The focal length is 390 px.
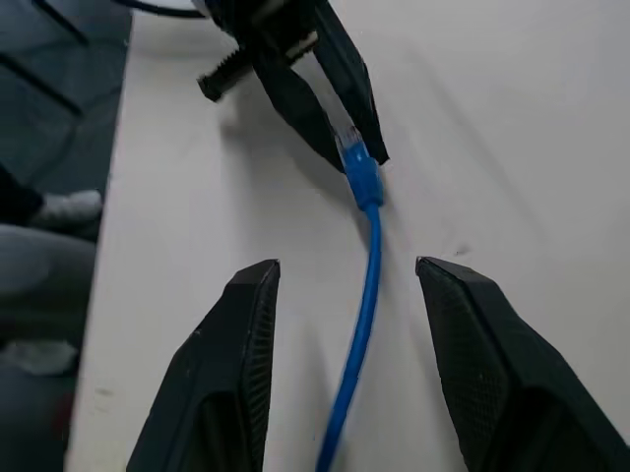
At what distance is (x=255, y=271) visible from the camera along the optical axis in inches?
3.56

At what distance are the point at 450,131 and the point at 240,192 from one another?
115 mm

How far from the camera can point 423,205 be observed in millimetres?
183

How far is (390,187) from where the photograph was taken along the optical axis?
0.622 ft

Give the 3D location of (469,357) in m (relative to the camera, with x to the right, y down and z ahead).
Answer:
(0.029, 0.022, 0.070)

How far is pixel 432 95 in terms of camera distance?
220 millimetres

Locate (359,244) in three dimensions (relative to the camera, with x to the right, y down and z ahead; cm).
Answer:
(2.2, 0.4, 17.3)

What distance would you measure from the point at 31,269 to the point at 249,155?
234 mm

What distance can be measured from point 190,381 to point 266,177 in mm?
141

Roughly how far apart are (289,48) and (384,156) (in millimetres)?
63

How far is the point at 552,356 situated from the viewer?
0.063m

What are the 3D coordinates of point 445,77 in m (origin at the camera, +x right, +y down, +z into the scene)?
(0.080, -0.093, 0.227)

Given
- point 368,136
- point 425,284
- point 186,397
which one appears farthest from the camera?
point 368,136

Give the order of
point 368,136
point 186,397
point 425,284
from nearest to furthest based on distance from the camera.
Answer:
point 186,397, point 425,284, point 368,136

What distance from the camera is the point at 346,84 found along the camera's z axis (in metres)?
0.162

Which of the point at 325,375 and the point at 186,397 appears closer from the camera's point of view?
the point at 186,397

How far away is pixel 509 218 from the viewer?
0.584ft

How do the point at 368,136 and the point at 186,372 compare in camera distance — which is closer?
the point at 186,372

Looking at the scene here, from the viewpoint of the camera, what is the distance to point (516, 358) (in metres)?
0.060

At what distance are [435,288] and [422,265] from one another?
1.2 centimetres

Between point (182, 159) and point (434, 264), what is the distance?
0.149 meters

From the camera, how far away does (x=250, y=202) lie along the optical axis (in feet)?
0.605

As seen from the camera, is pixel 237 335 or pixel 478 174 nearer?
pixel 237 335
